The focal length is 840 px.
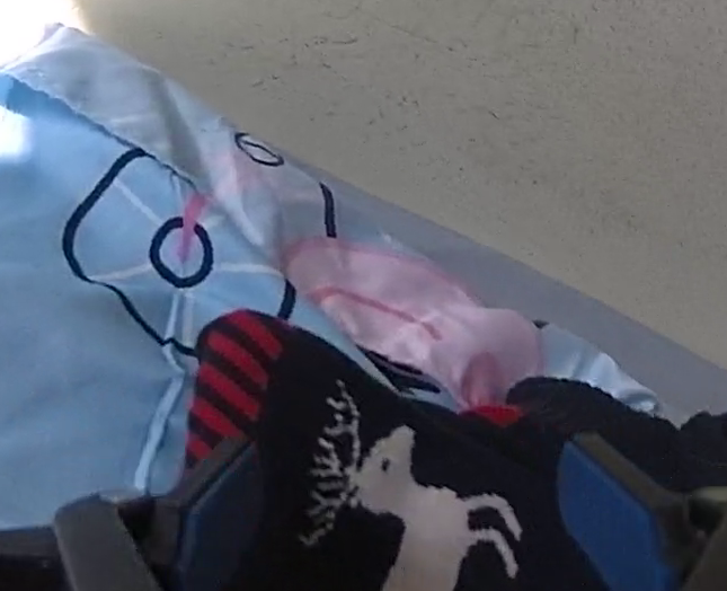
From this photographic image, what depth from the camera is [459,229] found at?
38.4 cm

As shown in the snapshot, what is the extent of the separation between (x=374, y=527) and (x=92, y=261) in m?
0.114

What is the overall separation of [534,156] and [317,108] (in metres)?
0.096

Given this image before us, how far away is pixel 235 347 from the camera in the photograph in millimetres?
205

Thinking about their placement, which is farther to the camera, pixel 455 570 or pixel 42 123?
pixel 42 123

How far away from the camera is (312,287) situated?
28.4 centimetres

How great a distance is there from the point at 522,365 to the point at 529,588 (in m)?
0.106

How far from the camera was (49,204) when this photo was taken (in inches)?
9.83

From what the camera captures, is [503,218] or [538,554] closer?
[538,554]

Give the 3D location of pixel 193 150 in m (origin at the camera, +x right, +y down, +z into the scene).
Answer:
(-0.060, -0.050, 0.288)

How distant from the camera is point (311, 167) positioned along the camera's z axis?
1.191 ft

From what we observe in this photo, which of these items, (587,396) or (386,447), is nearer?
(386,447)

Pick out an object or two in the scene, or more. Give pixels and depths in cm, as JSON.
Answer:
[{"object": "pink garment", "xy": [402, 309], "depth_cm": 30.2}, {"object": "small black knitted sweater", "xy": [414, 535], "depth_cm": 20.8}]

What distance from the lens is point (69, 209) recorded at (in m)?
0.253

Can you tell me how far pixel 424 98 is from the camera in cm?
34.2

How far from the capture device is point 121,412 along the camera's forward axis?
209 millimetres

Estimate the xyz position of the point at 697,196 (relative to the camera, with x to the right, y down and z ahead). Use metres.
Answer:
(0.154, -0.045, 0.368)

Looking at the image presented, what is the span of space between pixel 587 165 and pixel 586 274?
6.2 centimetres
